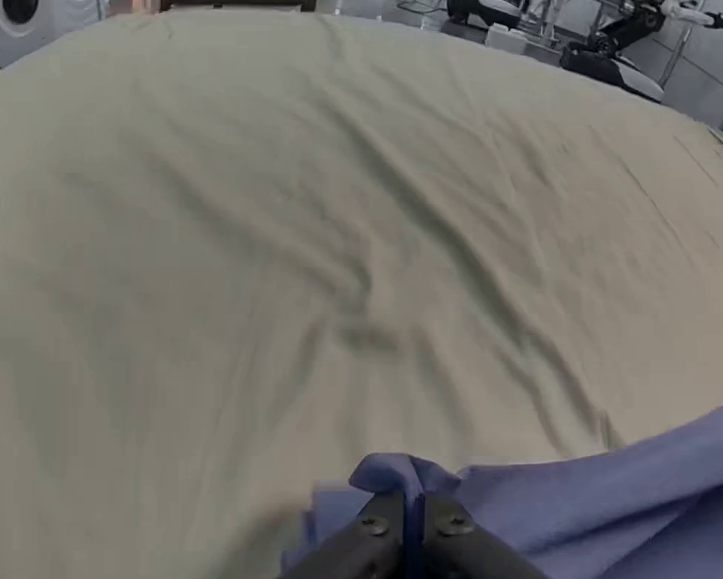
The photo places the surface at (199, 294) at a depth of 25.2 cm.
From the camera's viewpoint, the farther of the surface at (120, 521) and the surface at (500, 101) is the surface at (500, 101).
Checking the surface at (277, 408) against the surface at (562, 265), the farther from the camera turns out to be the surface at (562, 265).
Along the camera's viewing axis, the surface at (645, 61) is 292.7 cm out.
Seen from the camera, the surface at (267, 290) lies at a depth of 26.1 cm.
